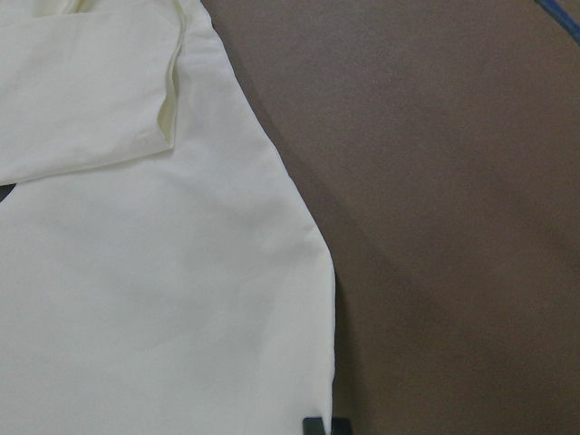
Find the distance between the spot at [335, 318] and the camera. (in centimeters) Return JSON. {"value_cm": 21.6}
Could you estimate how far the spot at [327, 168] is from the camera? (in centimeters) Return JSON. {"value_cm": 23.6}
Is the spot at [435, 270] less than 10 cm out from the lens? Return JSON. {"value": false}
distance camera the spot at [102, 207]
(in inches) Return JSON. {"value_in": 10.6}
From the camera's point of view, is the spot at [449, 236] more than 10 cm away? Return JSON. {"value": true}
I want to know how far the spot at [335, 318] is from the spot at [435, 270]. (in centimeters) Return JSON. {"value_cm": 5.6}
